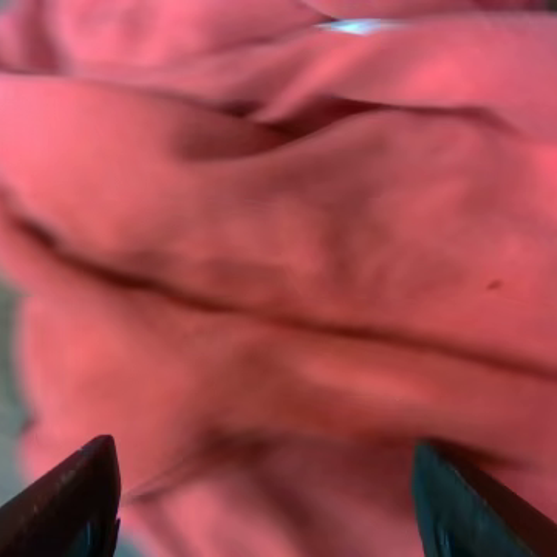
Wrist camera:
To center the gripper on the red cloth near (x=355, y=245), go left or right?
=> Right
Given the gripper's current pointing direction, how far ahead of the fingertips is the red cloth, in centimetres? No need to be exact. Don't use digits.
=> Three centimetres
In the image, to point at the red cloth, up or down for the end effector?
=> Up
